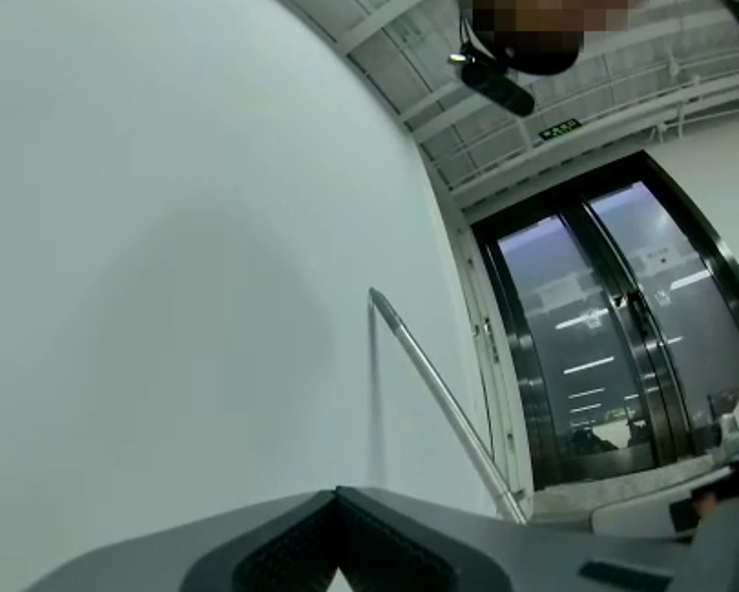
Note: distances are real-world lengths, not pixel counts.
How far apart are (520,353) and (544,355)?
6.85 inches

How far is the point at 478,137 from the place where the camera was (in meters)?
2.169

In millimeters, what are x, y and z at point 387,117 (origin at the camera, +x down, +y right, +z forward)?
(-1019, 118, 1498)

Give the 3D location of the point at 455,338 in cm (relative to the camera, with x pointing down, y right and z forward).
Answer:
(12.1, 25.4, 79.4)

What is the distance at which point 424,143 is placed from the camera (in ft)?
7.266

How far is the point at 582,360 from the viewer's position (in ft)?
5.465

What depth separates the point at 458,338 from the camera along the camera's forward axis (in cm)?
82.0

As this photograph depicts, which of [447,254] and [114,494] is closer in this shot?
[114,494]

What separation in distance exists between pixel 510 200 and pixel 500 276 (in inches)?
30.46

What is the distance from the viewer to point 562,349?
178.5 cm

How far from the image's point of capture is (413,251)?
766mm

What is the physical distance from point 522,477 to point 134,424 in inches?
68.20

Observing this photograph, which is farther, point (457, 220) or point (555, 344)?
point (457, 220)

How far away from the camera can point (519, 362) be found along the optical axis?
1.906 meters

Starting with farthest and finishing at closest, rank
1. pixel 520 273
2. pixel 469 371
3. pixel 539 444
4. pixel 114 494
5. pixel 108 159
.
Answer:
1. pixel 520 273
2. pixel 539 444
3. pixel 469 371
4. pixel 108 159
5. pixel 114 494

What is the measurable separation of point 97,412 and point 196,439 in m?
0.074

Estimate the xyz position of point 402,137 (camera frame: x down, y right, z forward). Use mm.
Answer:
(-897, 195, 1514)

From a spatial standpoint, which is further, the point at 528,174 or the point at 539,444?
the point at 528,174

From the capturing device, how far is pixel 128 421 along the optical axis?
13.1cm

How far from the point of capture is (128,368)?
148 millimetres

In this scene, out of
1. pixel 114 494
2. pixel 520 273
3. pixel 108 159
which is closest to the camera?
pixel 114 494

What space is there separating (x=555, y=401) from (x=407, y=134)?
2.026 meters

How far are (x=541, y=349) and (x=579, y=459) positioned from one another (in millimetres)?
807
